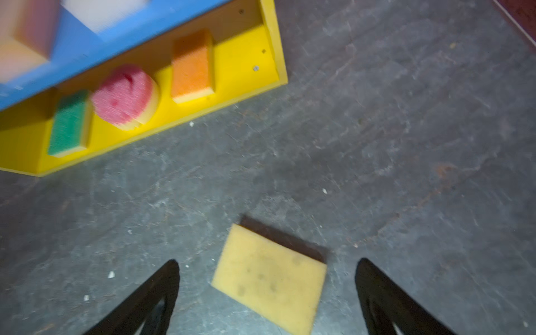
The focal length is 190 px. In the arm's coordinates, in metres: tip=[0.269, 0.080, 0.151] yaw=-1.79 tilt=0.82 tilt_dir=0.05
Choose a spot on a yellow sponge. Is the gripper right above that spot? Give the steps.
Yellow sponge: pixel (267, 276)
Where the gripper would land: (296, 245)
Offset right in the picture ≈ -0.031 m
Offset up in the picture ≈ -0.027 m
Picture right, in the arm's axes = (cos(yaw), sin(yaw)) = (cos(-1.79), sin(-1.79)) = (-0.217, -0.976)
Picture up, in the arm's axes = (-sin(yaw), cos(yaw)) = (0.976, -0.217)
Move = offset right × picture right + offset up × picture up = -0.031 × (-0.217, -0.976) + (-0.027) × (0.976, -0.217) = (-0.020, 0.036) m
Target = tip + move = (0.269, 0.080) + (-0.020, 0.036) = (0.249, 0.116) m
Distance to move = √((-0.020)² + 0.036²) = 0.041 m
Lined up (within 0.02 m)? 0.041 ≥ 0.02, so no
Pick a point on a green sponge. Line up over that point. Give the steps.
Green sponge: pixel (69, 134)
Where the gripper would land: (296, 245)
Offset right in the picture ≈ -0.383 m
Offset up in the picture ≈ 0.171 m
Picture right, in the arm's axes = (cos(yaw), sin(yaw)) = (cos(-1.79), sin(-1.79)) = (-0.217, -0.976)
Picture up, in the arm's axes = (-sin(yaw), cos(yaw)) = (0.976, -0.217)
Move = offset right × picture right + offset up × picture up = -0.383 × (-0.217, -0.976) + 0.171 × (0.976, -0.217) = (0.250, 0.337) m
Target = tip + move = (0.269, 0.080) + (0.250, 0.337) = (0.519, 0.417) m
Distance to move = √(0.250² + 0.337²) = 0.420 m
Already lined up (within 0.02 m)? 0.420 ≥ 0.02, so no
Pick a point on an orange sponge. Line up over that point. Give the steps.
Orange sponge: pixel (192, 76)
Where the gripper would land: (296, 245)
Offset right in the picture ≈ -0.144 m
Offset up in the picture ≈ 0.235 m
Picture right, in the arm's axes = (cos(yaw), sin(yaw)) = (cos(-1.79), sin(-1.79)) = (-0.217, -0.976)
Picture up, in the arm's axes = (-sin(yaw), cos(yaw)) = (0.976, -0.217)
Move = offset right × picture right + offset up × picture up = -0.144 × (-0.217, -0.976) + 0.235 × (0.976, -0.217) = (0.261, 0.090) m
Target = tip + move = (0.269, 0.080) + (0.261, 0.090) = (0.530, 0.170) m
Distance to move = √(0.261² + 0.090²) = 0.276 m
Already lined up (within 0.02 m)? 0.276 ≥ 0.02, so no
